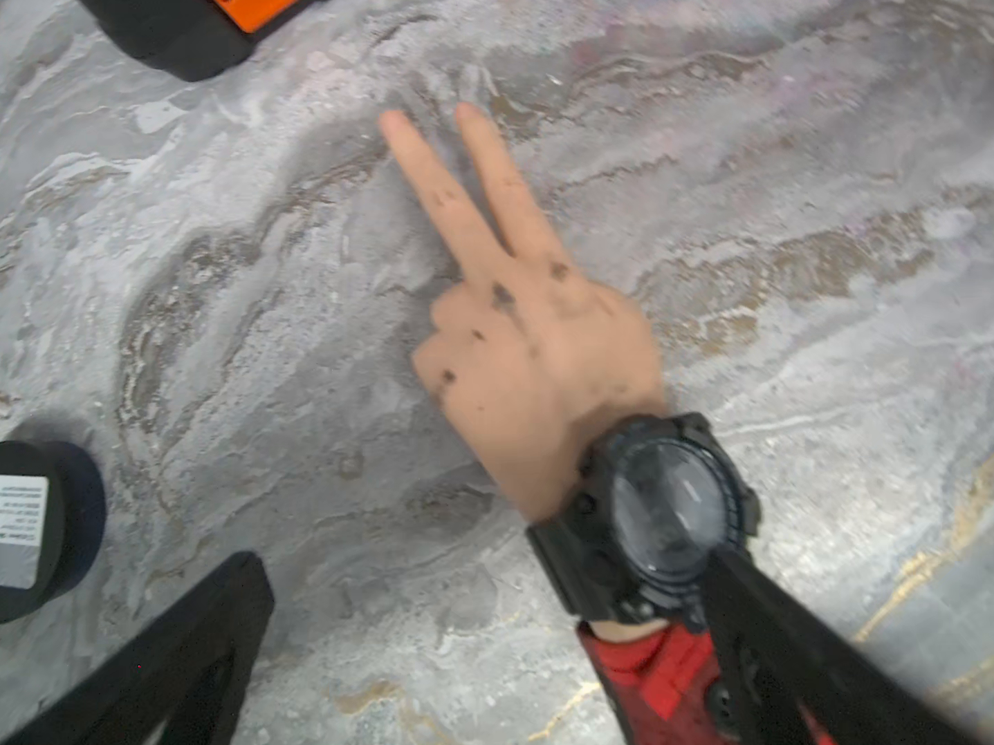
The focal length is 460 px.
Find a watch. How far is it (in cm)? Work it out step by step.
Location: (665, 522)
Edges: (582, 620), (721, 448)
Apparent span = √((721 - 582)² + (620 - 448)²) = 221 px
Real span ≈ 6.4 cm
Distance from the camera = focal length × real span / apparent span = 460 × 6.4 / 221 = 13.3 cm
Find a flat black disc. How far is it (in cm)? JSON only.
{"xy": [11, 537], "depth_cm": 23.0}
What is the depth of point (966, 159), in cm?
18.2
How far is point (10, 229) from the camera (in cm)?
29.2
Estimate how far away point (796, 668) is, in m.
0.069
